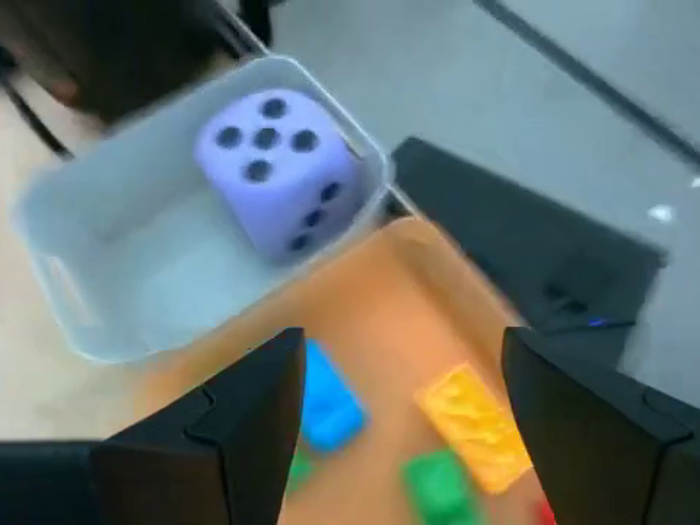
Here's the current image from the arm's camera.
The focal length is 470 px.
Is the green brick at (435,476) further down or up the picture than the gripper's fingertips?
down
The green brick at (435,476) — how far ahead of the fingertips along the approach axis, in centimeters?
9.7 centimeters
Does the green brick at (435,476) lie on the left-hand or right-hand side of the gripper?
right
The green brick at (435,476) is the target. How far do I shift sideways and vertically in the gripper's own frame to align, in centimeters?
right by 3.0 centimeters, then down by 13.6 centimeters
